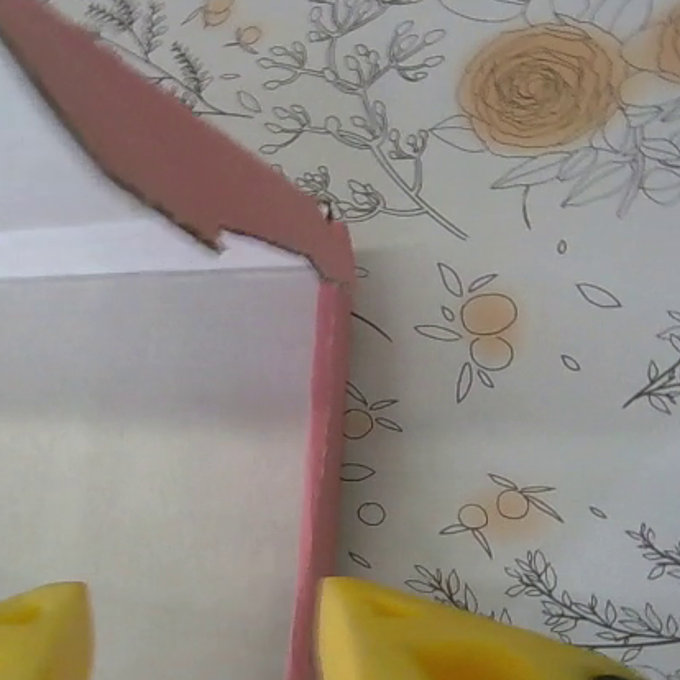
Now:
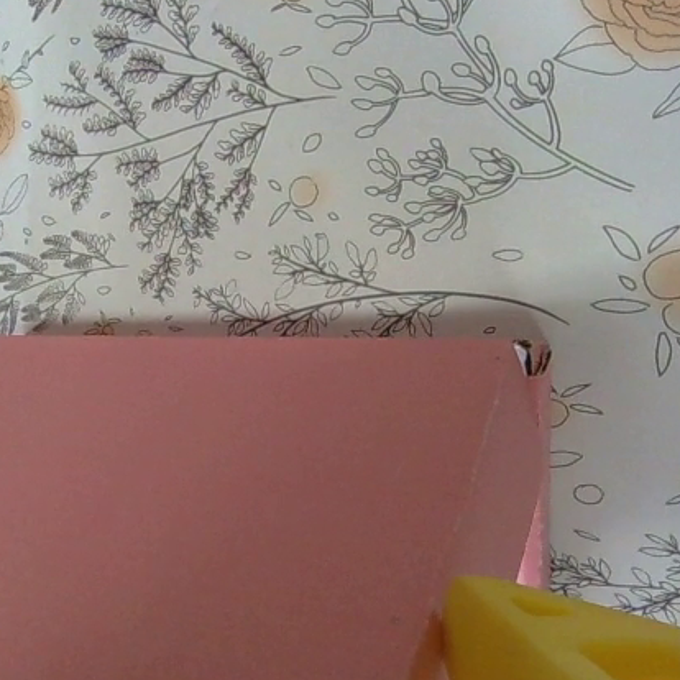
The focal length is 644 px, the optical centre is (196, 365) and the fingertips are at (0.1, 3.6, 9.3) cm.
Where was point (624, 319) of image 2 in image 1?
[439, 345]
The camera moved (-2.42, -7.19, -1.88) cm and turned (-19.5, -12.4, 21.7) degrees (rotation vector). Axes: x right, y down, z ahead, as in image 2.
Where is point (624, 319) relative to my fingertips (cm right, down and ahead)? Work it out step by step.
Match in image 1: (439, 345)
Lens distortion: small
Without the rotation = (439, 345) rotated by (19.5, 12.4, -21.7) degrees = (572, -42)
Shift in y = -42 - 319 = -361 px
Pixels from centre = -42 - 365 = -407 px
Depth = (focal length * move down - pixels from centre * move ahead) / shift = (644 * (-7.19) - (-407) * (-1.88)) / (-361) = (-4630.36 - 765.16) / (-361) = -5395.52 / (-361) = 14.9 cm
Right of the camera = (x - centre x) * depth / focal length = (624 - 196) * 14.9 / 644 = 9.9 cm
Down from the camera = (y - centre y) * depth / focal length = (319 - 365) * 14.9 / 644 = -1.1 cm
From the fingertips = (right, down, depth) - fingertips = (9.9, -1.1, 14.9) - (0.1, 3.6, 9.3) = (9.8, -4.7, 5.6) cm
Would closing now pinch that exact spot? no
